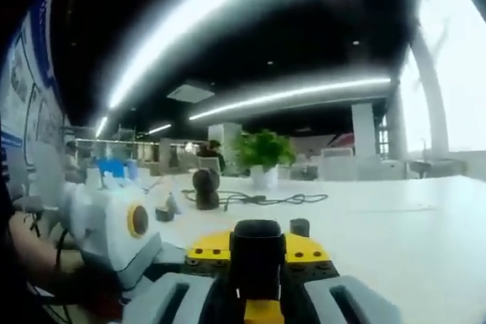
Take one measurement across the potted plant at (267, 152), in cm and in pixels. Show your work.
True span ≈ 24.9 cm
Edges: (248, 167), (287, 138)
Span in pixels = √((287 − 248)² + (167 − 138)²) = 49 px
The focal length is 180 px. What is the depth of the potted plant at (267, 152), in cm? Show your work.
Distance from the camera = focal length × true span / span in pixels = 180 × 24.9 / 49 = 91.5 cm
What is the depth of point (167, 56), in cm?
233.7
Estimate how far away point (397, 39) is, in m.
1.82
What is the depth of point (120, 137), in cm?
392.7
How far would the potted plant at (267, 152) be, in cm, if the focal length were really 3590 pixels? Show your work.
Distance from the camera = focal length × true span / span in pixels = 3590 × 24.9 / 49 = 1824.3 cm
